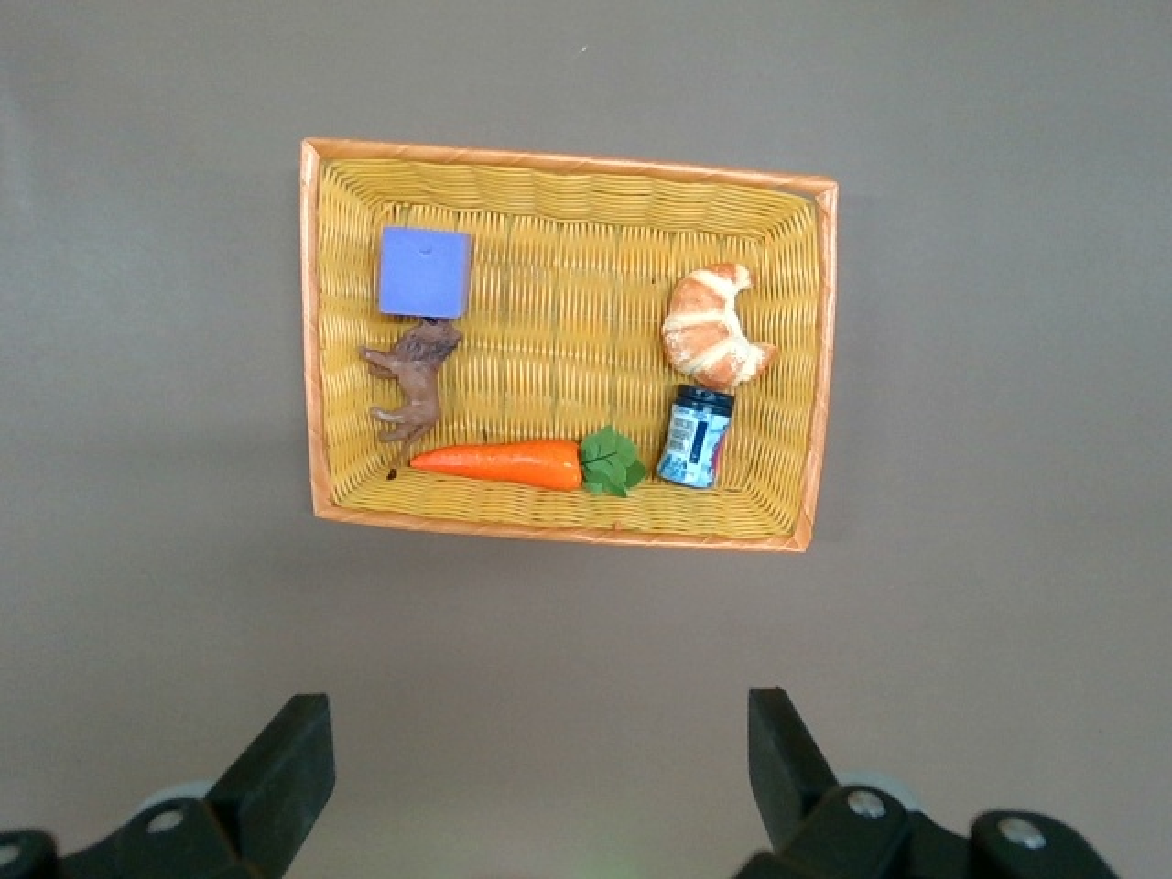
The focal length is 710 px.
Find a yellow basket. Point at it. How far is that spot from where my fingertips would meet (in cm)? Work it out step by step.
Where the fingertips would meet: at (543, 700), depth ≈ 16.4 cm
Yellow basket: at (583, 242), depth ≈ 57.0 cm
Ahead = object depth − fingertip depth = 57.0 − 16.4 = 40.6 cm
Right of the fingertips ≈ 0.5 cm
Down from the fingertips ≈ -22.1 cm
Straight-line distance = √(ahead² + right² + down²) = √(40.6² + 0.5² + (-22.1)²) = 46.2 cm
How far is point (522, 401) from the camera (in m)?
0.59
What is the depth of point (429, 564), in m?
0.61
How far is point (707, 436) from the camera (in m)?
0.56
